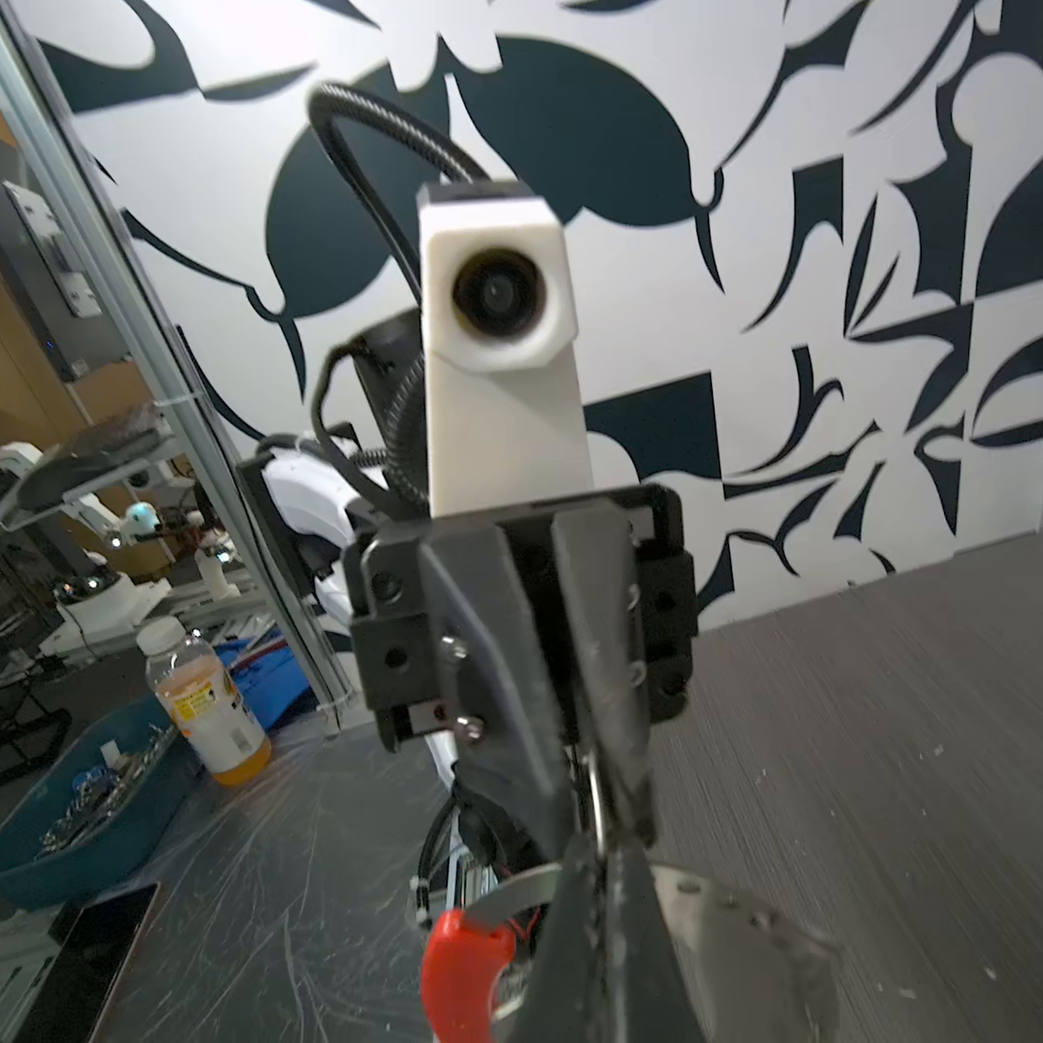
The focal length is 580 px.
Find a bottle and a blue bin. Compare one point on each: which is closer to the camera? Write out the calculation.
Bottle: pixel (192, 682), depth ≈ 63.1 cm
Blue bin: pixel (36, 878), depth ≈ 55.4 cm
Depths: 55.4 < 63.1
Answer: blue bin
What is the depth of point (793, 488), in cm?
77.1
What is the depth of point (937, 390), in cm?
74.3
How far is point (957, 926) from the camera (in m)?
0.419
